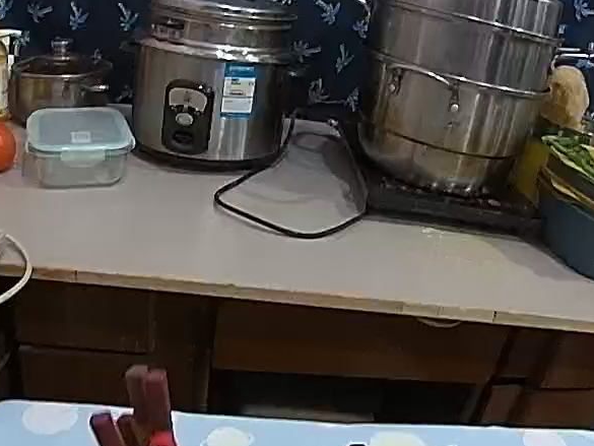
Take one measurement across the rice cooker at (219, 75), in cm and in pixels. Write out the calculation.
Real size ~ 23.1 cm
Edge pixels: (136, 72), (290, 79)
Size in pixels = sqrt((290 - 136)**2 + (79 - 72)**2) = 154 px
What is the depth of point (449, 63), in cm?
76.3
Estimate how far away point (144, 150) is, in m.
0.93
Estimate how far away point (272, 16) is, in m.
0.85
